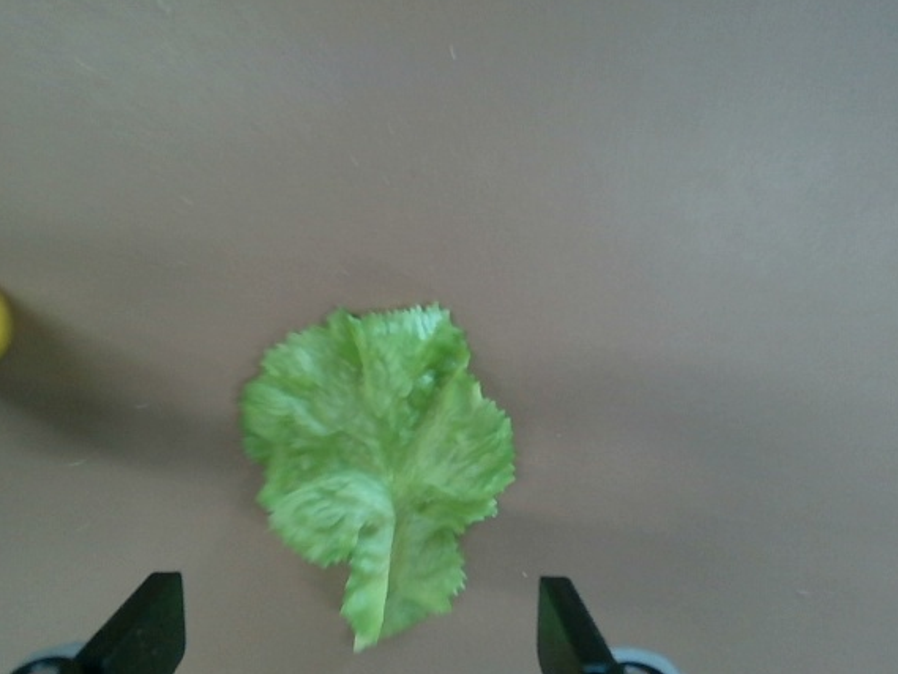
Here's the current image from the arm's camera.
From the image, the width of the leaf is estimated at 11.0 centimeters.
